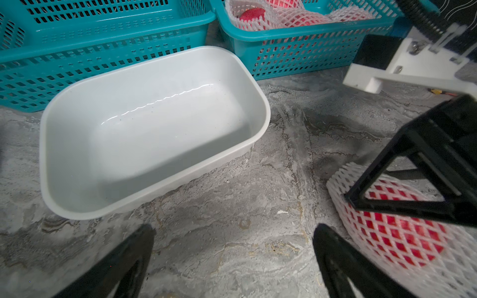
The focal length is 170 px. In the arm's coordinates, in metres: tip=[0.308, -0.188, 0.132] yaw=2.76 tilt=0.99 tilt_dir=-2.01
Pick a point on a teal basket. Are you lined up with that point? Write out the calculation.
Teal basket: at (63, 53)
Spot straight below the gripper: (227, 239)
Error right in the picture: about -0.192 m
Error up in the picture: about 0.172 m
Picture right, in the arm's axes = (cos(yaw), sin(yaw)) = (cos(2.76), sin(2.76)) = (-0.928, 0.372)
Picture up, in the arm's axes = (-sin(yaw), cos(yaw)) = (-0.372, -0.928)
Move = error right * picture right + error up * picture up = -0.192 * (-0.928, 0.372) + 0.172 * (-0.372, -0.928) = (0.114, -0.231) m
Goal = tip + move = (0.308, -0.188) + (0.114, -0.231) = (0.422, -0.419) m
Distance to move = sqrt(0.114^2 + (-0.231)^2) = 0.258 m
Lined up (within 0.02 m)? 0.258 >= 0.02, so no
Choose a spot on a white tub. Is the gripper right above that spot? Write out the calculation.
White tub: at (148, 124)
Spot straight below the gripper: (227, 239)
Error right in the picture: about -0.122 m
Error up in the picture: about 0.144 m
Picture right, in the arm's axes = (cos(yaw), sin(yaw)) = (cos(2.76), sin(2.76)) = (-0.928, 0.372)
Picture up, in the arm's axes = (-sin(yaw), cos(yaw)) = (-0.372, -0.928)
Move = error right * picture right + error up * picture up = -0.122 * (-0.928, 0.372) + 0.144 * (-0.372, -0.928) = (0.060, -0.179) m
Goal = tip + move = (0.308, -0.188) + (0.060, -0.179) = (0.368, -0.367) m
Distance to move = sqrt(0.060^2 + (-0.179)^2) = 0.189 m
Lined up (within 0.02 m)? 0.189 >= 0.02, so no
